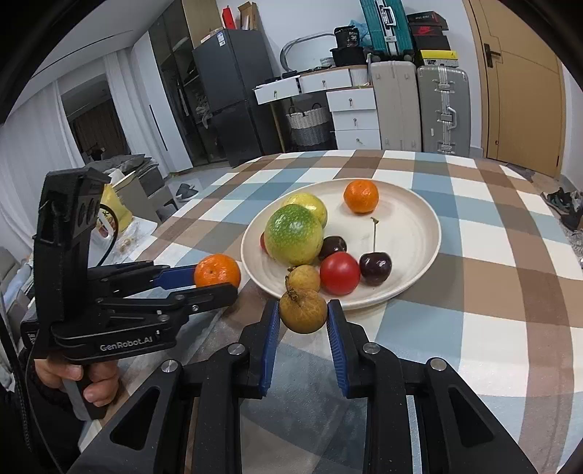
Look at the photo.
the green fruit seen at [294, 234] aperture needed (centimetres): 4.7
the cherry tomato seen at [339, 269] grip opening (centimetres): 3.0
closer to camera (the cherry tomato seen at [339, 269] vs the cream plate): cherry tomato
